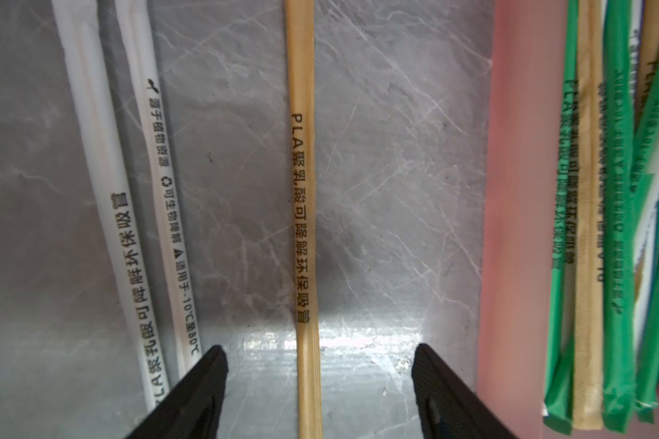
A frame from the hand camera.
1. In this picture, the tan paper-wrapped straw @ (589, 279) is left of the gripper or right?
right
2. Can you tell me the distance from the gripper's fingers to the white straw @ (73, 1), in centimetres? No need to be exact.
16
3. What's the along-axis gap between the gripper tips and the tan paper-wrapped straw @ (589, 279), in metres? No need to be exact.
0.04
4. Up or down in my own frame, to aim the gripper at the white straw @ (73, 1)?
up
